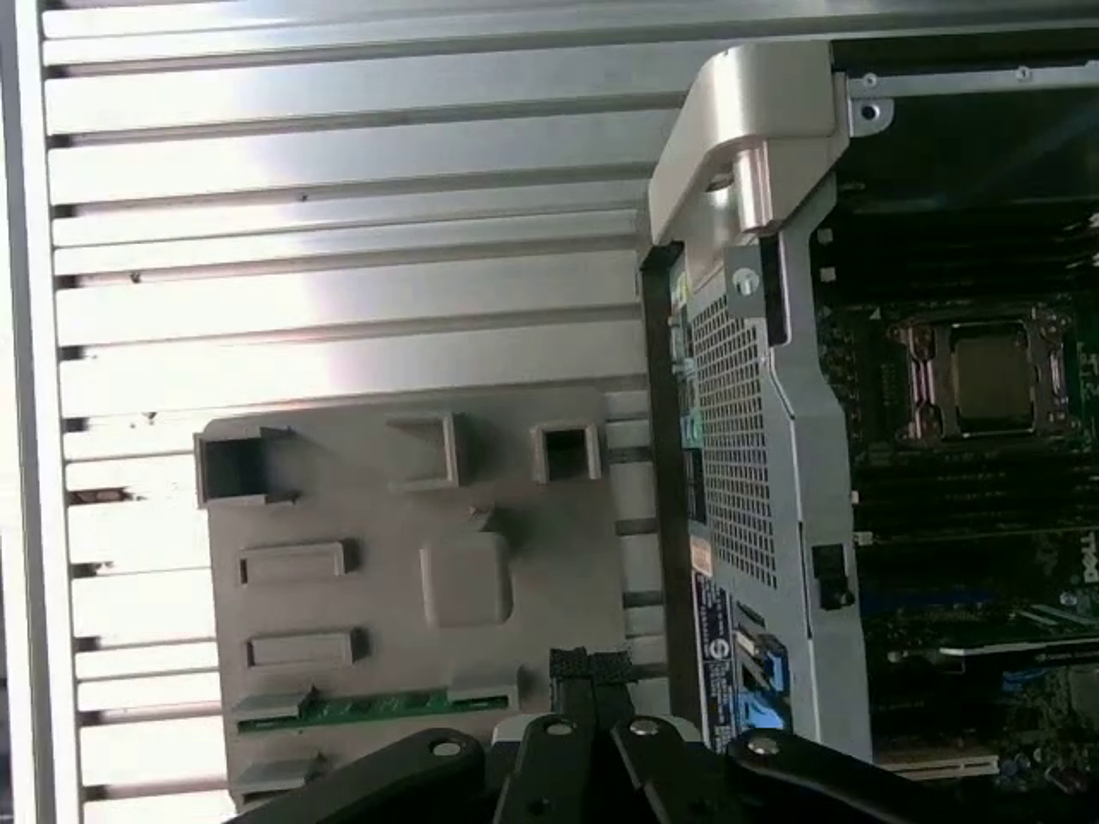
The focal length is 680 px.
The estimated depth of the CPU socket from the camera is 14.0 inches.
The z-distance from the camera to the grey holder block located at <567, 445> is 13.8 inches.
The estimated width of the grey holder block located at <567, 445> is 1.2 inches.
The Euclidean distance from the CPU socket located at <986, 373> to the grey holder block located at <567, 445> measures 8.9 inches.
